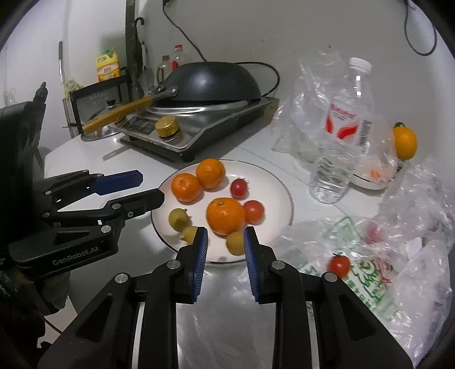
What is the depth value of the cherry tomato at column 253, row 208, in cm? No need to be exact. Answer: 20 centimeters
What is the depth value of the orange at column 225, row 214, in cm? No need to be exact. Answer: 18 centimeters
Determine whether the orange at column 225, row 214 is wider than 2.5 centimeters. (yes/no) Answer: yes
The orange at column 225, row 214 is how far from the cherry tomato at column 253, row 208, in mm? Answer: 41 millimeters
